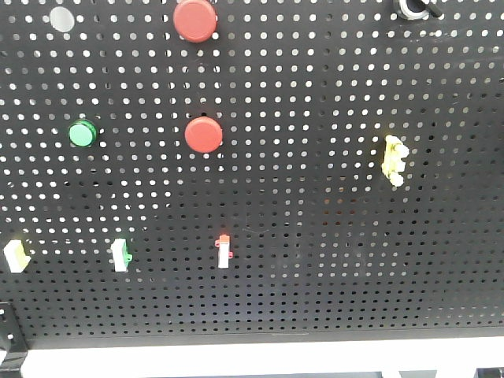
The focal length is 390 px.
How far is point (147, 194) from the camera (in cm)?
45.0
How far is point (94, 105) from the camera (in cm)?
40.7
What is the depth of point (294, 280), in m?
0.517
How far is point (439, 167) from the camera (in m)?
0.454
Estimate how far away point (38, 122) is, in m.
0.411
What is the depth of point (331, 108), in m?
0.416
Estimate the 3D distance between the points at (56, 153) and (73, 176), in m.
0.031
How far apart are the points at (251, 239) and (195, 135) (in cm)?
16.1
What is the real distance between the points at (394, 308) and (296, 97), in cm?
33.6
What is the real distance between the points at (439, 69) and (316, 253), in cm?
25.4
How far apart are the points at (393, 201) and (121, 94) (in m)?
0.335
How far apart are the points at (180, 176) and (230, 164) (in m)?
0.059
